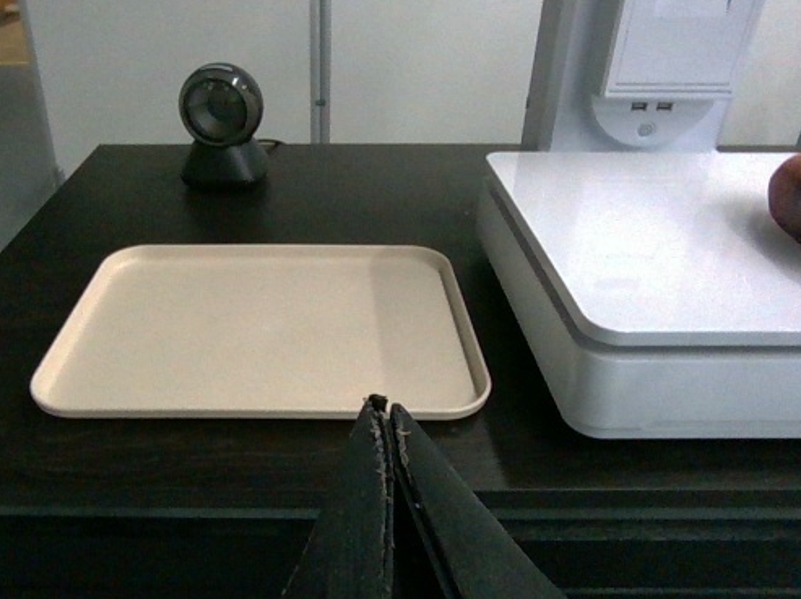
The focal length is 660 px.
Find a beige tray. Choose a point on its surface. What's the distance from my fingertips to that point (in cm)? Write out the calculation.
Where the fingertips would meet: pixel (380, 423), depth ≈ 10.0 cm
Beige tray: pixel (226, 328), depth ≈ 50.2 cm
Ahead = object depth - fingertip depth = 50.2 - 10.0 = 40.2 cm
Right of the fingertips ≈ -8.3 cm
Down from the fingertips ≈ 1.8 cm
Total distance = sqrt(ahead^2 + right^2 + down^2) = sqrt(40.2^2 + (-8.3)^2 + 1.8^2) = 41.1 cm
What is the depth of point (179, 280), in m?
0.563
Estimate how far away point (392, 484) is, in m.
0.082
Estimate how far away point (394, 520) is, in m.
0.084
